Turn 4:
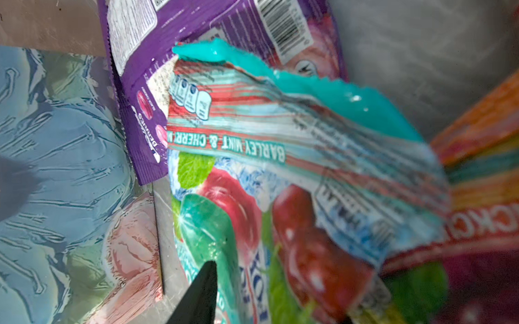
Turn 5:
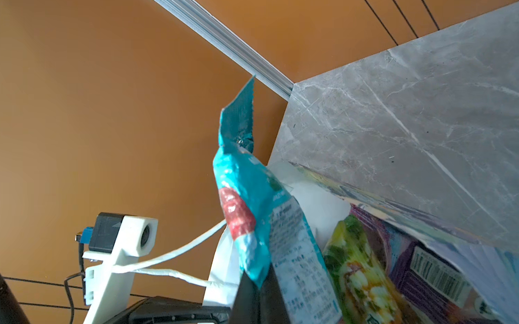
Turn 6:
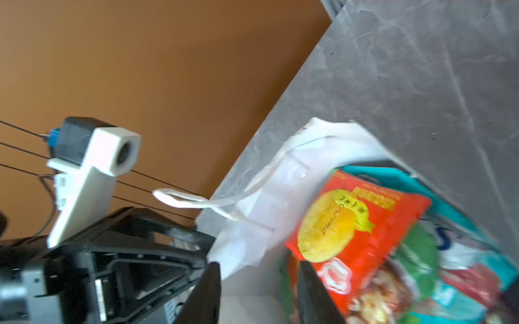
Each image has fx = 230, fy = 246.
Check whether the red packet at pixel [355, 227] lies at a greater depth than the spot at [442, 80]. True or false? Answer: False
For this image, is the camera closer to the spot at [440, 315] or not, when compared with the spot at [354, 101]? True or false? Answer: True
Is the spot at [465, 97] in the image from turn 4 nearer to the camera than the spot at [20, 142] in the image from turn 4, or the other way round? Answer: spot at [465, 97] in the image from turn 4
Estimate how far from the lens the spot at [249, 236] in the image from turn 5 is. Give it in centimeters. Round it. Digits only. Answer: 8
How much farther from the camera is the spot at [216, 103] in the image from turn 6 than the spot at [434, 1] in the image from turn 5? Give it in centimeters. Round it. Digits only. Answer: 21
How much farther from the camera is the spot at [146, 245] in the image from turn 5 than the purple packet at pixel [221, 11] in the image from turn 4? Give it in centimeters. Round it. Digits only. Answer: 12
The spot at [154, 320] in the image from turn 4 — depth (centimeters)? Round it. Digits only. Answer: 26
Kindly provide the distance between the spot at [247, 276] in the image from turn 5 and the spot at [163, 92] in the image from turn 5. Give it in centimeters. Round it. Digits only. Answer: 57
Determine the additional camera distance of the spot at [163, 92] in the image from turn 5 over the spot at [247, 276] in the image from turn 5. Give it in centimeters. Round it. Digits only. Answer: 48
